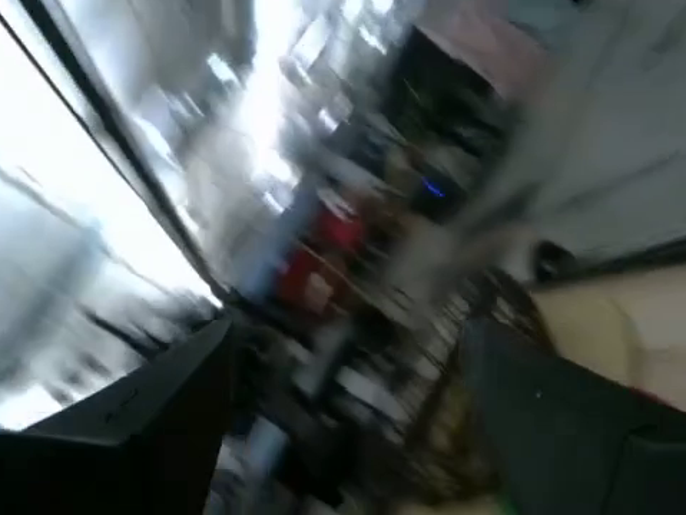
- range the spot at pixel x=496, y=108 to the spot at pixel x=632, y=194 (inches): 70
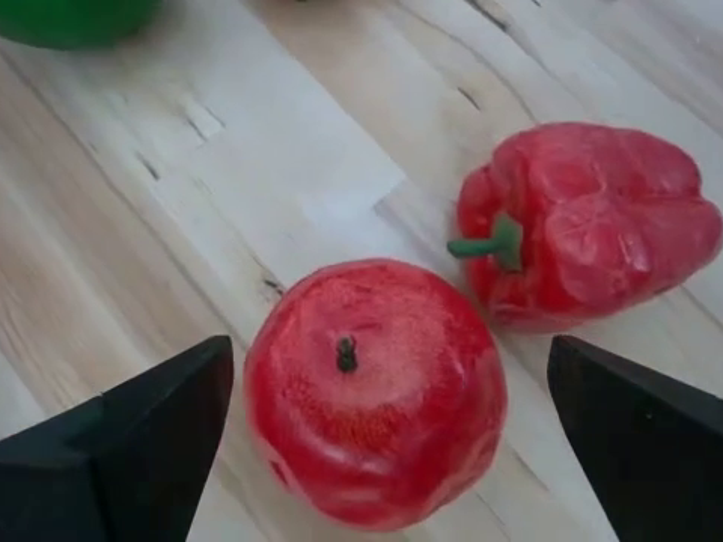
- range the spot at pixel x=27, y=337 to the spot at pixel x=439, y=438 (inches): 7
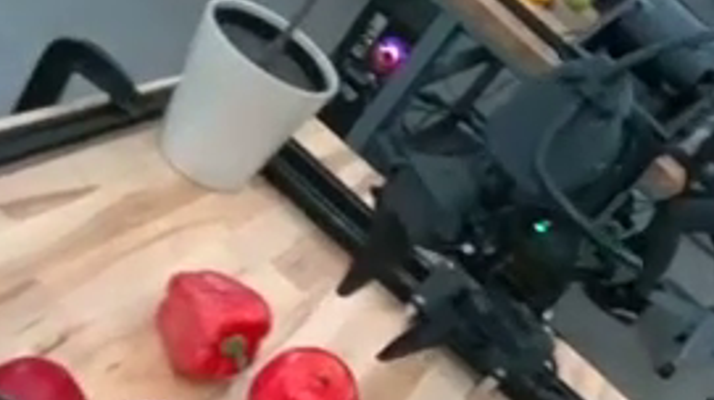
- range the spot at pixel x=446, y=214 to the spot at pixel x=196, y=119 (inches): 14
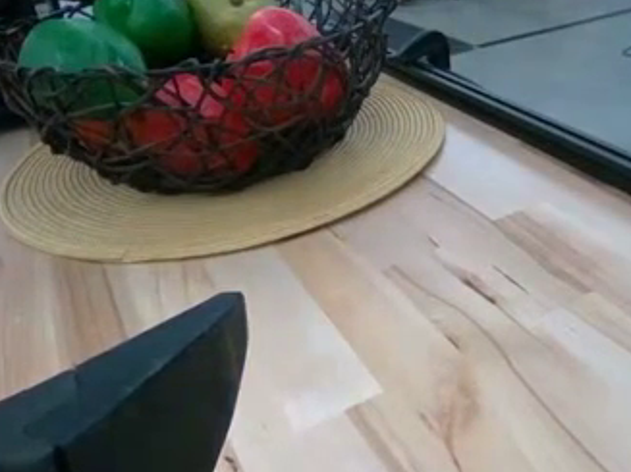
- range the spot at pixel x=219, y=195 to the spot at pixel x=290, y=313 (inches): 6
